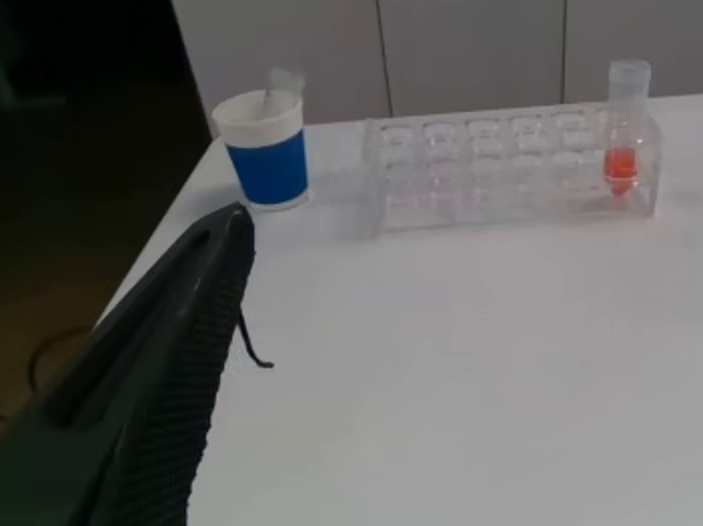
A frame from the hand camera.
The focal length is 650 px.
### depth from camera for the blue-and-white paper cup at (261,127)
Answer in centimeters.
Roughly 54 cm from the viewpoint.

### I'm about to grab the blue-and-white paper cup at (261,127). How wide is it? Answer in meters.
Around 0.06 m across.

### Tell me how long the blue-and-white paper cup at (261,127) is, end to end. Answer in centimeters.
Maybe 11 cm.

